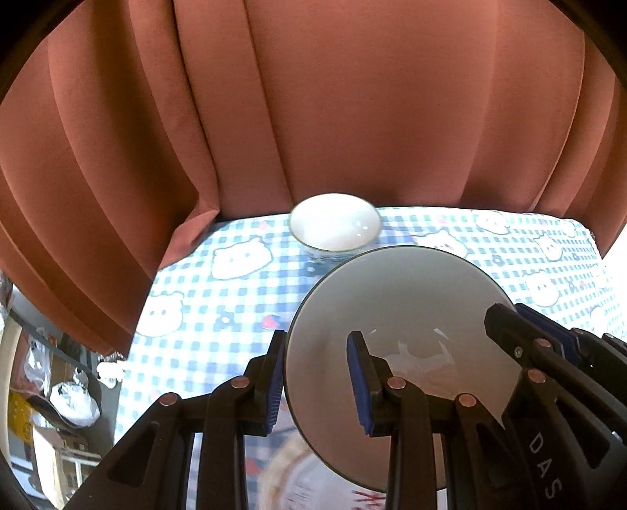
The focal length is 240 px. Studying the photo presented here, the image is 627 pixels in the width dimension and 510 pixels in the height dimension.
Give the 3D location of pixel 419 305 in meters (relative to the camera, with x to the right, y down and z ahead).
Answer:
(0.061, 0.018, 0.133)

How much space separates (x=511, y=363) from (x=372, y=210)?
27.8cm

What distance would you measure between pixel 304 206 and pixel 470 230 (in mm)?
321

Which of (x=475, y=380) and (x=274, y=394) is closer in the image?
(x=274, y=394)

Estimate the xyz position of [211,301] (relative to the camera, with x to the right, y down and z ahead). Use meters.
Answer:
(-0.153, 0.040, 0.328)

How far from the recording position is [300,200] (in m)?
0.418

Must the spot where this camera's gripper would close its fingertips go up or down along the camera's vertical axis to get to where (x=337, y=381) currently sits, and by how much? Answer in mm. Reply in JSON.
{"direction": "down", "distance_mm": 24}

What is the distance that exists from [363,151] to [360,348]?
0.338 meters

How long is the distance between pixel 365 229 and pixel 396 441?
1.015 feet

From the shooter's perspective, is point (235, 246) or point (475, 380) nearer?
point (475, 380)

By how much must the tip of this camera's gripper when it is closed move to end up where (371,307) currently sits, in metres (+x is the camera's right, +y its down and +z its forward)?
(0.032, -0.016, 0.004)

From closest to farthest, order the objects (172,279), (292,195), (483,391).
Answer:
(483,391), (172,279), (292,195)

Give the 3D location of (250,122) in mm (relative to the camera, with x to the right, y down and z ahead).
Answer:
(-90, -206, 273)

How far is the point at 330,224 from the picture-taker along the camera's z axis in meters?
0.362

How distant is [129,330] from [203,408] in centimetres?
79.0

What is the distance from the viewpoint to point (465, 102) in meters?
0.251

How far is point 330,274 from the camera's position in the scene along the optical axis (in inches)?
4.80

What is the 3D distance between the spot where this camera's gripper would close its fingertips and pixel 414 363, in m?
0.065

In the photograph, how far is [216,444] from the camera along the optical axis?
47 millimetres

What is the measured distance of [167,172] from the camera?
1.251ft

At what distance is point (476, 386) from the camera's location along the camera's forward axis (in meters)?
0.102

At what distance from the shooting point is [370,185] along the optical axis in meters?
0.399

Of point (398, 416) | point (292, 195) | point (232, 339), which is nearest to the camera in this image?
point (398, 416)

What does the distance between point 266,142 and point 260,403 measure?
0.334 meters

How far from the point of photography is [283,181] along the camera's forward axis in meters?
0.374

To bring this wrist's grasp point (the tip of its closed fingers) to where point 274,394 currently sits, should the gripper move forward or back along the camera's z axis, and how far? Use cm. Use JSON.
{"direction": "back", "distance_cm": 5.1}

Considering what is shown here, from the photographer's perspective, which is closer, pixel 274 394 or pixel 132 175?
pixel 274 394
